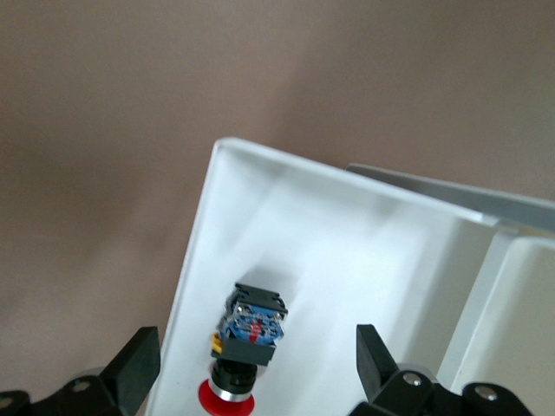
camera distance: the spot at pixel column 426, row 199 less than the spot at pixel column 284, row 120?
Yes.
What's the camera's distance to the spot at pixel column 142, row 340 in inches?
In camera coordinates, the spot at pixel column 142, row 340 has a depth of 5.3 inches.
What's the depth of the spot at pixel column 416, row 118 in this frame in inches?
The spot at pixel column 416, row 118 lies at roughly 15.0 inches from the camera.
What is the true 3D distance from the spot at pixel column 181, row 98 to the spot at pixel column 206, row 153 in inches?
The real-world distance between the spot at pixel column 181, row 98 and the spot at pixel column 206, row 153 is approximately 2.3 inches.
Depth of the spot at pixel column 206, row 153 from the viewer in inches?
The spot at pixel column 206, row 153 lies at roughly 13.6 inches from the camera.
The spot at pixel column 300, row 127 to the spot at pixel column 142, row 340, how far in inches?
The 3D distance between the spot at pixel column 300, row 127 and the spot at pixel column 142, row 340 comes to 10.8 inches.
I'm wondering how far the spot at pixel column 284, row 120 is from the spot at pixel column 416, row 118. Give it in inches.
The real-world distance between the spot at pixel column 416, row 118 and the spot at pixel column 284, row 120 is approximately 6.0 inches.
